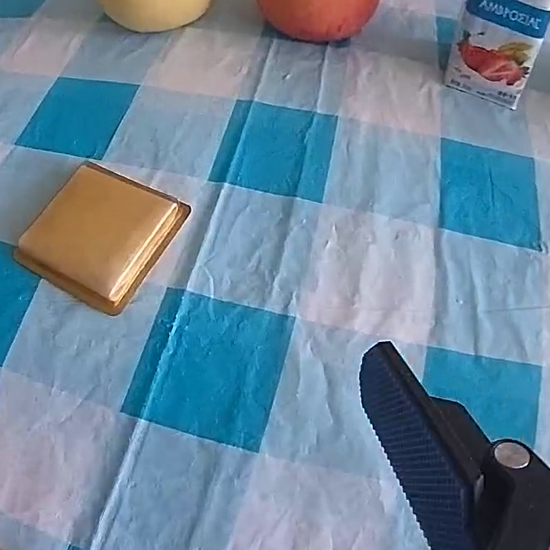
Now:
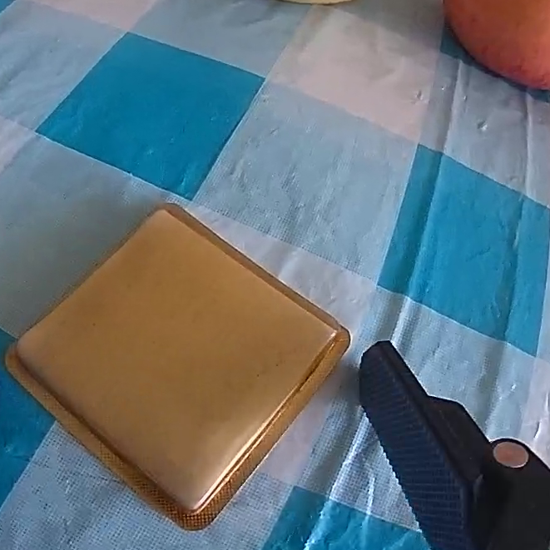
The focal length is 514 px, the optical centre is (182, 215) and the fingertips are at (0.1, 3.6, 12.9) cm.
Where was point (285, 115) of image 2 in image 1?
[151, 103]
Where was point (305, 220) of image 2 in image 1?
[163, 155]
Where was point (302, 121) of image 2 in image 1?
[161, 104]
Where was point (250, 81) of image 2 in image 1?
[130, 89]
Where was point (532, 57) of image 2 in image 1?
[309, 23]
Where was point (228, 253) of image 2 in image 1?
[121, 180]
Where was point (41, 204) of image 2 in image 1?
[22, 180]
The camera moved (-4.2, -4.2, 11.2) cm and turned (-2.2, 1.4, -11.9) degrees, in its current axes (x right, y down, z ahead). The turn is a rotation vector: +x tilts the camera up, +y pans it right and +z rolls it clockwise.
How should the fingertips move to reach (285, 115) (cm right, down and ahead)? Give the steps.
Match in image 1: (151, 103)
Lens distortion: small
Corrected for the turn = (151, 103) rotated by (2.2, -1.4, 11.9) degrees = (164, 77)
Shift in x = 164 - 285 = -121 px
Pixels from centre = 164 - 182 = -18 px
Depth = (focal length * move right - pixels from centre * move ahead) / shift = (514 * (-4.2) - (-18) * 11.2) / (-121) = (-2158.8 - (-201.6)) / (-121) = -1957.2 / (-121) = 16.2 cm
Right of the camera = (x - centre x) * depth / focal length = (285 - 182) * 16.2 / 514 = 3.2 cm
Down from the camera = (y - centre y) * depth / focal length = (115 - 215) * 16.2 / 514 = -3.2 cm
From the fingertips = (right, down, depth) - fingertips = (3.2, -3.2, 16.2) - (0.1, 3.6, 12.9) = (3.1, -6.8, 3.3) cm
Would closing now pinch that exact spot? no
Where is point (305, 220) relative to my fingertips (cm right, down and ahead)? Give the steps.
Match in image 1: (163, 155)
Lens distortion: small
Corrected for the turn = (163, 155) rotated by (2.2, -1.4, 11.9) degrees = (165, 131)
Shift in x = 165 - 305 = -140 px
Pixels from centre = 165 - 182 = -17 px
Depth = (focal length * move right - pixels from centre * move ahead) / shift = (514 * (-4.2) - (-17) * 11.2) / (-140) = (-2158.8 - (-190.4)) / (-140) = -1968.4 / (-140) = 14.1 cm
Right of the camera = (x - centre x) * depth / focal length = (305 - 182) * 14.1 / 514 = 3.4 cm
Down from the camera = (y - centre y) * depth / focal length = (220 - 215) * 14.1 / 514 = 0.1 cm
From the fingertips = (right, down, depth) - fingertips = (3.4, 0.1, 14.1) - (0.1, 3.6, 12.9) = (3.3, -3.5, 1.2) cm
Would closing now pinch that exact spot? no
